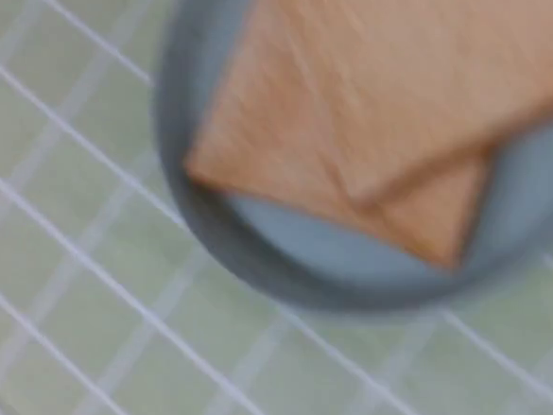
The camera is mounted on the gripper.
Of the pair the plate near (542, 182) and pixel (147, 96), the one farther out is pixel (147, 96).
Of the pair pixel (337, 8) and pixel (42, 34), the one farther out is pixel (42, 34).
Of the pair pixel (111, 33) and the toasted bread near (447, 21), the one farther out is pixel (111, 33).
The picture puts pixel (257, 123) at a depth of 13.4 inches.
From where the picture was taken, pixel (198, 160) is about 13.8 inches away.
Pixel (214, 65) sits 14.4 inches from the camera.
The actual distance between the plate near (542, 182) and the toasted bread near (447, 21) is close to 2.6 inches.
